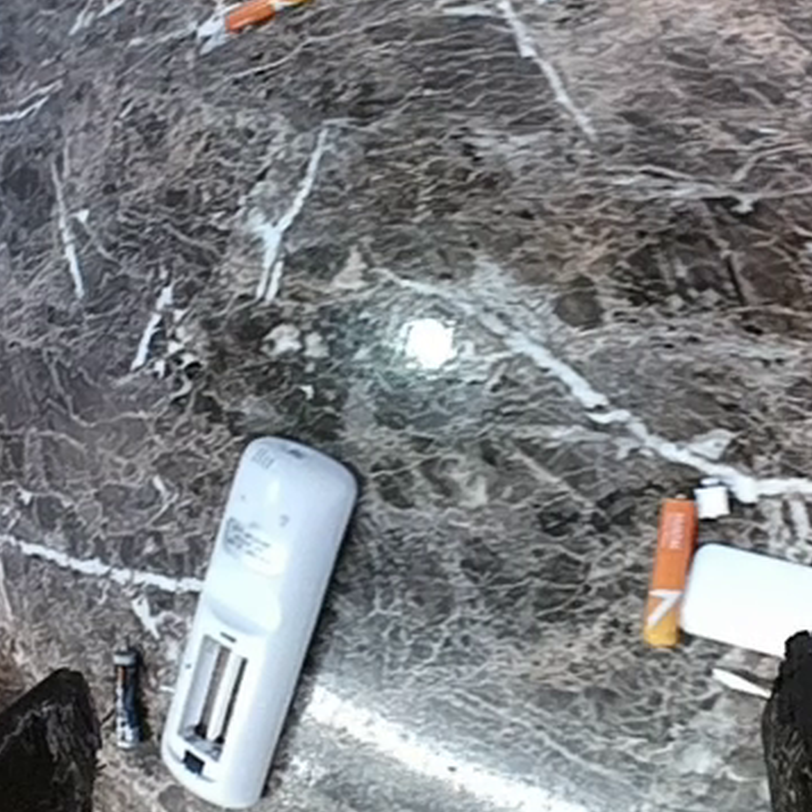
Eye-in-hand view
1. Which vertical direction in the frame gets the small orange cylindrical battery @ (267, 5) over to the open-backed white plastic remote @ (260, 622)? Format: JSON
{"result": "down"}
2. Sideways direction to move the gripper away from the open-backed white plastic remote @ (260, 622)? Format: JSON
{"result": "right"}
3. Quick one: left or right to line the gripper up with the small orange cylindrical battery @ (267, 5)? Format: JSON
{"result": "left"}
